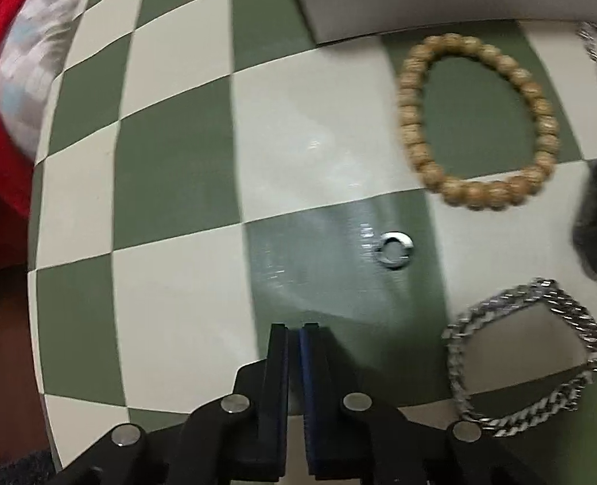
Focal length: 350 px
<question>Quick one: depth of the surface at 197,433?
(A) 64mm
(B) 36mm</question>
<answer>A</answer>
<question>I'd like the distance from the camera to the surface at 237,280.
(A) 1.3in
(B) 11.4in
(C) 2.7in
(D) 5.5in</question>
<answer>D</answer>
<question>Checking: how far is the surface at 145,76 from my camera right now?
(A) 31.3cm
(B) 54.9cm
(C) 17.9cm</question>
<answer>C</answer>
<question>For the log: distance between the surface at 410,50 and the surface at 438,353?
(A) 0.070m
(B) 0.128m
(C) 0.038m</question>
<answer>B</answer>
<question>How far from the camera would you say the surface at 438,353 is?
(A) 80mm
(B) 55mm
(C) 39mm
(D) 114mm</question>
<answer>D</answer>
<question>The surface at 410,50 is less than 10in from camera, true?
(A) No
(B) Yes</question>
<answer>B</answer>
